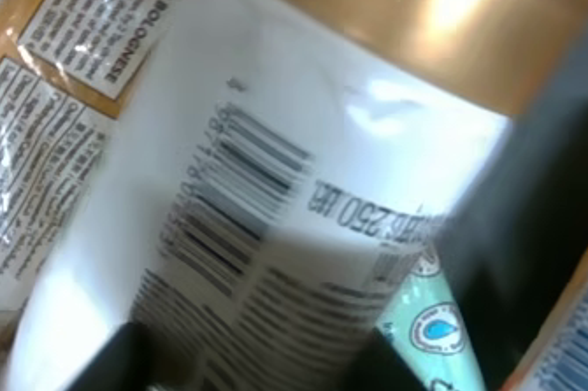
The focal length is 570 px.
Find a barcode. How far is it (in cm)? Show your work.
Pixel: (244, 176)
Edge pixels: (190, 176), (272, 225)
Apparent span = sqrt((272 - 190)^2 + (225 - 176)^2) = 96 px
True span: about 1.3 cm
Distance from the camera = focal length * true span / apparent span = 570 * 1.3 / 96 = 7.7 cm
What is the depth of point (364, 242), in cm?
7.3
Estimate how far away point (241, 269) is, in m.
0.077
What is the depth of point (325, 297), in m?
0.076
